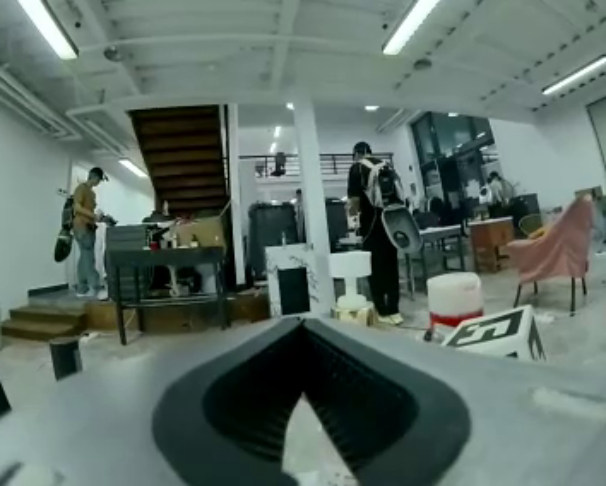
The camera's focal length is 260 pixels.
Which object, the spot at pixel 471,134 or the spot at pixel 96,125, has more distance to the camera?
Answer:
the spot at pixel 471,134
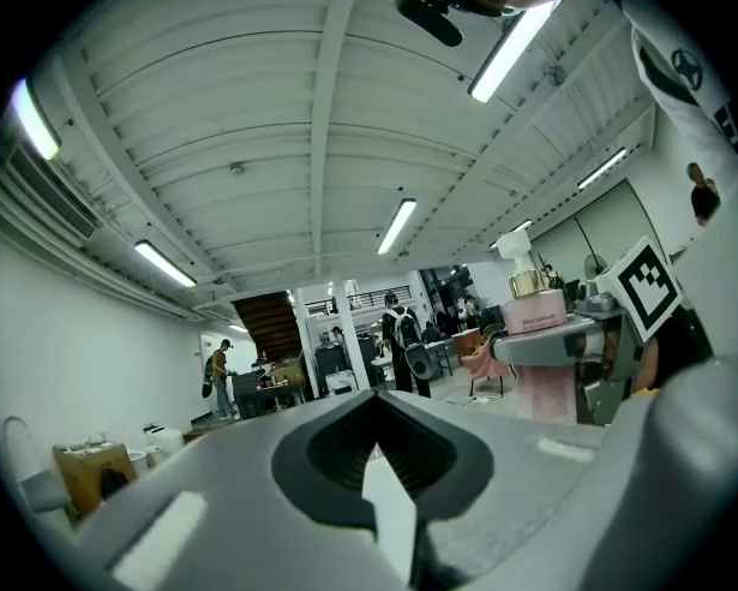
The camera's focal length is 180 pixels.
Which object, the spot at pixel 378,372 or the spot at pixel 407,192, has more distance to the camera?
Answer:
the spot at pixel 378,372
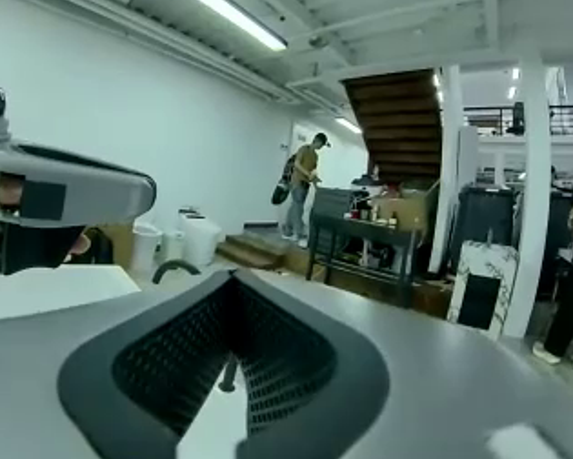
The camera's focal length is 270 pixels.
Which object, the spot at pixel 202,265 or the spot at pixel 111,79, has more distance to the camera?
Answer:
the spot at pixel 202,265
